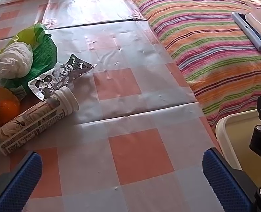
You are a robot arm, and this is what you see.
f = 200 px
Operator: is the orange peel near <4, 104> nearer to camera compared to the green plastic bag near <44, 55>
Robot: Yep.
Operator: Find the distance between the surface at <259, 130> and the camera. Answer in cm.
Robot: Approximately 12.9cm.
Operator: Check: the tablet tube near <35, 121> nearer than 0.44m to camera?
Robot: Yep.
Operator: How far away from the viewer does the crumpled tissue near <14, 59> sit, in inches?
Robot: Approximately 8.0in.
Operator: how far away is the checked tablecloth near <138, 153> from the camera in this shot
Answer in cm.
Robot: Approximately 20.6cm.
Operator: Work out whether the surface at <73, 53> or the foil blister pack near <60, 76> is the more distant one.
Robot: The surface at <73, 53>.
